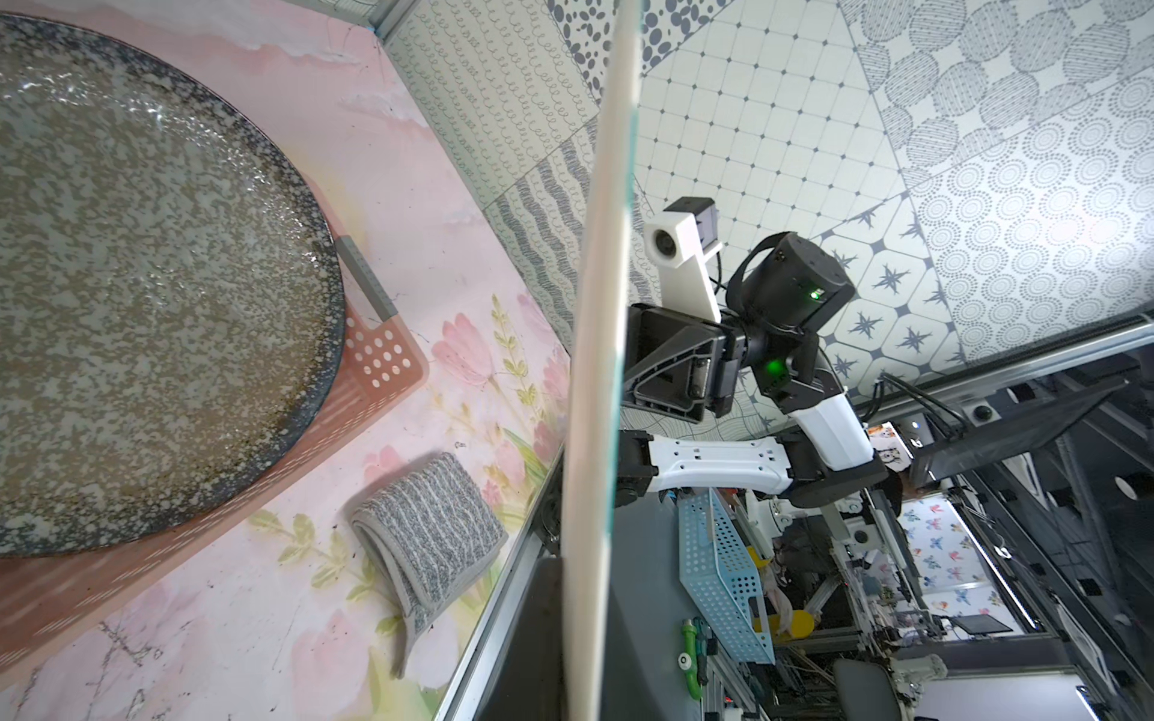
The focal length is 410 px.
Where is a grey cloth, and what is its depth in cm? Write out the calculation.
Position in the image: (427, 527)
Endpoints: (380, 491), (451, 602)
Size in pixels = √((451 - 380)² + (602 - 491)²) = 132 px
Real size ≈ 12.1 cm
Distance from the camera = focal length · real size / size in pixels = 410 · 12.1 / 132 = 37.6 cm
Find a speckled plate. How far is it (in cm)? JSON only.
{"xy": [174, 294], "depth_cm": 26.9}
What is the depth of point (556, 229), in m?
0.793
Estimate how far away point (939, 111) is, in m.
0.557
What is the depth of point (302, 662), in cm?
29.5
